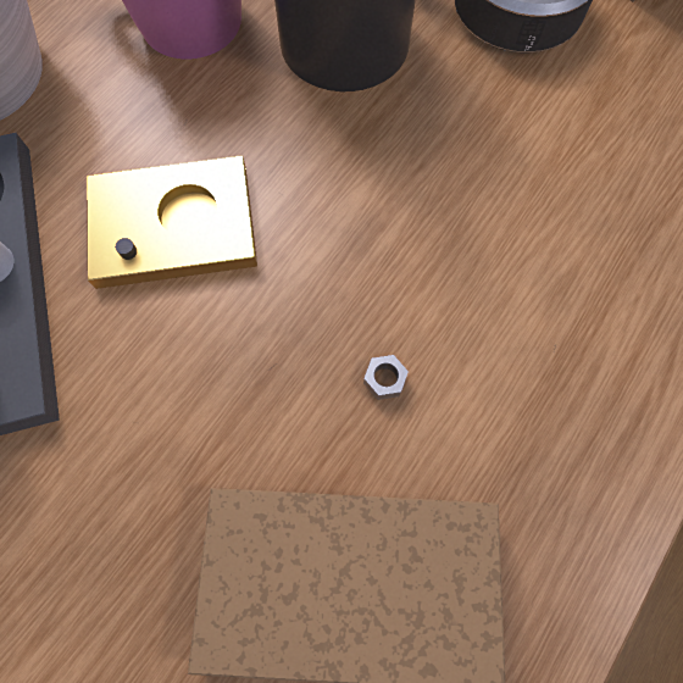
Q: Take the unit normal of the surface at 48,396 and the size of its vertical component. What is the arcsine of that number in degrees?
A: Approx. 2 deg.
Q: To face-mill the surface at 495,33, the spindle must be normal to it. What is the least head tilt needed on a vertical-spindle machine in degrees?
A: Approx. 90 deg.
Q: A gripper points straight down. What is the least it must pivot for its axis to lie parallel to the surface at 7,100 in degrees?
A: Approx. 15 deg.
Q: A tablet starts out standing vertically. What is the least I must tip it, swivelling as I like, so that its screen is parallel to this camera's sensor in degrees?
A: Approx. 70 deg.
